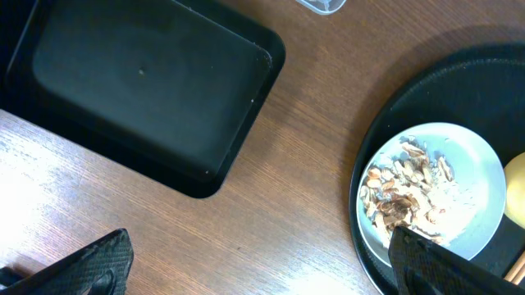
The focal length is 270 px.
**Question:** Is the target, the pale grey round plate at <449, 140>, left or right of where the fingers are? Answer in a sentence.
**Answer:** I'd say right.

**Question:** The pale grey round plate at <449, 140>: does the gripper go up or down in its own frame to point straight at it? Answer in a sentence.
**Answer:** To aim directly at the pale grey round plate at <449, 140>, the end effector must shift, in its own frame, down.

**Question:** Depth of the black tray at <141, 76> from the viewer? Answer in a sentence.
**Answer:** The camera is 30.0 centimeters from the black tray at <141, 76>.

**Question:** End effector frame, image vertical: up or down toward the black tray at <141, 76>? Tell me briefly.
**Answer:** In the picture, up.

